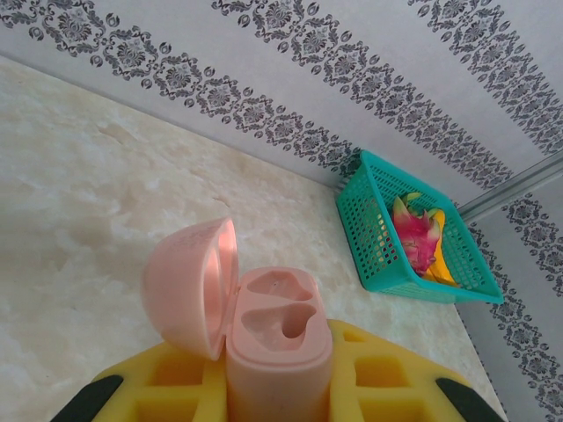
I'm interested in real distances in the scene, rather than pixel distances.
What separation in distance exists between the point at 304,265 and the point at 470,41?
1.281ft

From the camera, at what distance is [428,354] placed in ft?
1.958

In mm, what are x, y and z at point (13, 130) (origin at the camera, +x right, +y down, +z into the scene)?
(-259, -83, 339)

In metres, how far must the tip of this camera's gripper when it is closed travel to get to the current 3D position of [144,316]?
0.269

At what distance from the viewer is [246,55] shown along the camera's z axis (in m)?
0.433

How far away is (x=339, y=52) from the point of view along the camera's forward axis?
45.4 centimetres

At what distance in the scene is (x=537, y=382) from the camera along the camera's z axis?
693mm

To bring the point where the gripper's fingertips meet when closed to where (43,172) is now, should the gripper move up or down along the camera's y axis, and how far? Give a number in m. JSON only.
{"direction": "up", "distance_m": 0.075}

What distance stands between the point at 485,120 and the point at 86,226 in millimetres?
654

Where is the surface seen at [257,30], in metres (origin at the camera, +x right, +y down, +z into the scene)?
(-0.022, -0.218, 0.409)

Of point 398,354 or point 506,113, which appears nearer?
point 398,354

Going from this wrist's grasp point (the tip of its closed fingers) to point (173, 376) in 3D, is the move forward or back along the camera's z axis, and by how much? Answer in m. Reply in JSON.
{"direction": "back", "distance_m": 0.022}

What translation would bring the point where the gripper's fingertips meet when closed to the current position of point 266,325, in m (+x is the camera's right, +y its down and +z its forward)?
(-0.003, -0.009, -0.016)

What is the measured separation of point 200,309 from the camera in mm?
68

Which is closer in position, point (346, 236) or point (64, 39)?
point (64, 39)

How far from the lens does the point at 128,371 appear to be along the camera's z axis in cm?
6.8

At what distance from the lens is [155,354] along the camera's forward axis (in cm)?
7.3

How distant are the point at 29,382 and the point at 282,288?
25.8cm

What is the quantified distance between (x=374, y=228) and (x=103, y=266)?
40.3cm

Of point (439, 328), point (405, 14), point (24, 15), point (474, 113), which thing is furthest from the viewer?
point (439, 328)

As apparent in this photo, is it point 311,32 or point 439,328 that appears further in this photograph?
point 439,328

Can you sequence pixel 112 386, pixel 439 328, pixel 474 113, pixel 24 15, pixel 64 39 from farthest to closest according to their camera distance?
pixel 439 328 > pixel 474 113 > pixel 64 39 > pixel 24 15 > pixel 112 386

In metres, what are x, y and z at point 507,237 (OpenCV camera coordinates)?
(0.538, 0.056, 0.797)

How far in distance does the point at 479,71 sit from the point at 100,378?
2.047 feet

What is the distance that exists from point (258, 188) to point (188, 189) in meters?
0.127

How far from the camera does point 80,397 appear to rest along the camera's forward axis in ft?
0.198

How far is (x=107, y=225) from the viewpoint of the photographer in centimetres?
34.9
